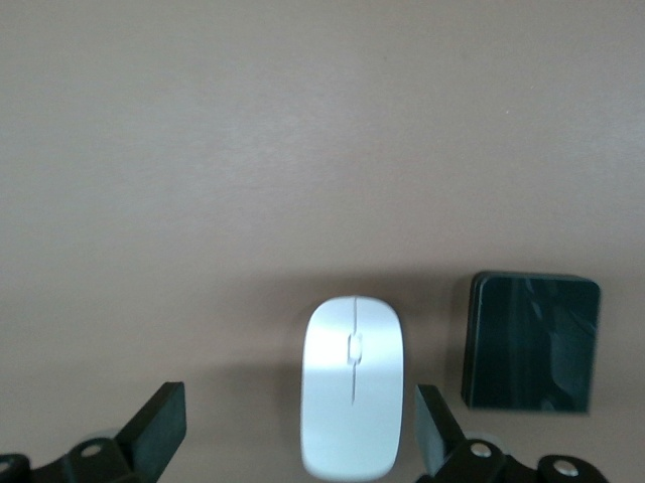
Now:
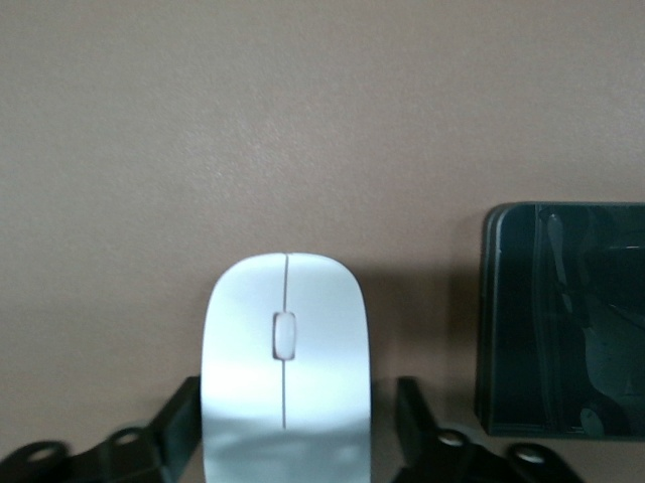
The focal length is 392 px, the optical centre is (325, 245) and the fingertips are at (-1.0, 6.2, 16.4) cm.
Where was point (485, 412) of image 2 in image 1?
[467, 394]
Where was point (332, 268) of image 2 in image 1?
[382, 308]
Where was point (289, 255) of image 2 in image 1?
[356, 298]
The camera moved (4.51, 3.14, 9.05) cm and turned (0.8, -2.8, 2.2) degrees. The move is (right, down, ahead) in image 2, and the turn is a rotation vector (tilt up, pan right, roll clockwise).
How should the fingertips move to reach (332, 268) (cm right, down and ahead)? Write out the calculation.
In image 1: (382, 308)
Lens distortion: small
Without the rotation = (382, 308) rotated by (-0.8, 2.8, -2.2) degrees = (404, 312)
Shift in x = 404 - 332 = 72 px
Pixels from centre = 404 - 325 = 79 px
Depth = (focal length · move right - pixels from centre · move ahead) / shift = (392 · 4.51 - 79 · 9.05) / 72 = (1767.92 - 714.95) / 72 = 1052.97 / 72 = 14.6 cm
Right of the camera = (x - centre x) · depth / focal length = (332 - 325) · 14.6 / 392 = 0.3 cm
Down from the camera = (y - centre y) · depth / focal length = (268 - 245) · 14.6 / 392 = 0.9 cm
Offset = (right, down, depth) - fingertips = (0.3, 0.9, 14.6) - (-1.0, 6.2, 16.4) = (1.3, -5.3, -1.8) cm
Between the fingers? no
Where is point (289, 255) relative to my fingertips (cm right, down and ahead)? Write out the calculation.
In image 1: (356, 298)
Lens distortion: small
Without the rotation = (356, 298) rotated by (-0.8, 2.8, -2.2) degrees = (378, 302)
Shift in x = 378 - 289 = 89 px
Pixels from centre = 378 - 325 = 53 px
Depth = (focal length · move right - pixels from centre · move ahead) / shift = (392 · 4.51 - 53 · 9.05) / 89 = (1767.92 - 479.65) / 89 = 1288.27 / 89 = 14.5 cm
Right of the camera = (x - centre x) · depth / focal length = (289 - 325) · 14.5 / 392 = -1.3 cm
Down from the camera = (y - centre y) · depth / focal length = (255 - 245) · 14.5 / 392 = 0.4 cm
Offset = (right, down, depth) - fingertips = (-1.3, 0.4, 14.5) - (-1.0, 6.2, 16.4) = (-0.3, -5.8, -1.9) cm
Between the fingers? no
